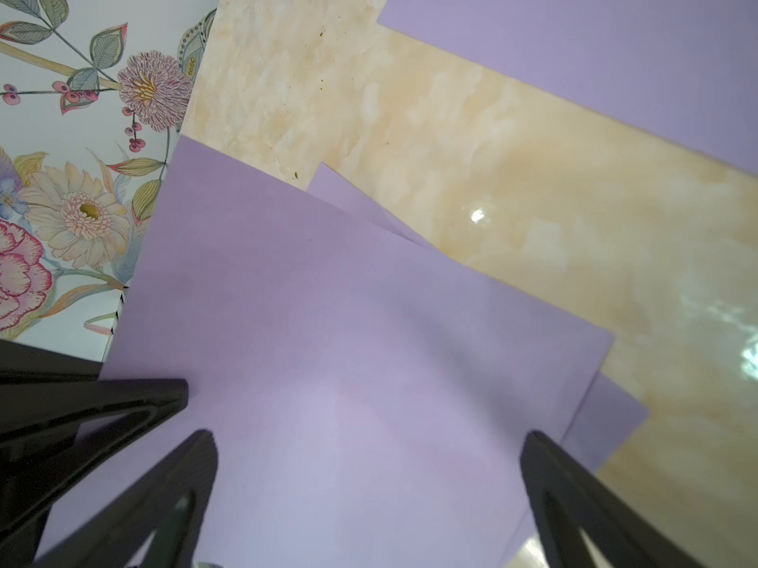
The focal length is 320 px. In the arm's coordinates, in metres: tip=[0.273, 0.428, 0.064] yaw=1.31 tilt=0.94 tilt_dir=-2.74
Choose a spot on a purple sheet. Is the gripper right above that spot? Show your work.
Purple sheet: at (715, 74)
Spot straight below the gripper: (446, 427)
Error right in the picture ≈ 0.093 m
Error up in the picture ≈ 0.105 m
Picture right, in the arm's axes = (cos(yaw), sin(yaw)) = (cos(1.31), sin(1.31)) = (0.258, 0.966)
Picture up, in the arm's axes = (-sin(yaw), cos(yaw)) = (-0.966, 0.258)
Move = error right · picture right + error up · picture up = 0.093 · (0.258, 0.966) + 0.105 · (-0.966, 0.258) = (-0.077, 0.117) m
Goal = tip + move = (0.273, 0.428) + (-0.077, 0.117) = (0.196, 0.545) m
Length of the move = √((-0.077)² + 0.117²) = 0.140 m
Lined up (within 0.02 m)? 0.140 ≥ 0.02, so no
